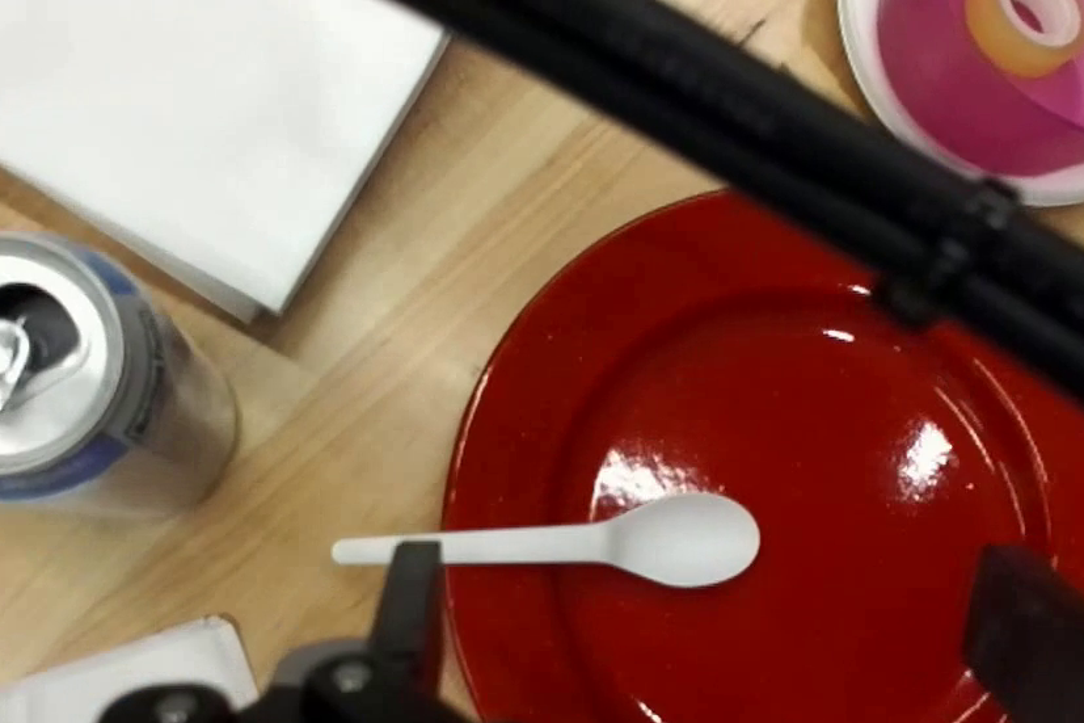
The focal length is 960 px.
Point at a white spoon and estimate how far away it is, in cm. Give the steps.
Pixel: (683, 539)
Endpoints: (340, 540), (759, 540)
Size in the image = 759 - 340 = 419 px
True size: about 14.9 cm
Depth = focal length * true size / size in the image = 960 * 14.9 / 419 = 34.1 cm
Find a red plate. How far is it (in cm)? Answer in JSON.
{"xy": [701, 365], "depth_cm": 35.2}
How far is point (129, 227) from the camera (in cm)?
30.7
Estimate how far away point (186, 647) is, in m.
0.325
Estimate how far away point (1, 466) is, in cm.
21.2
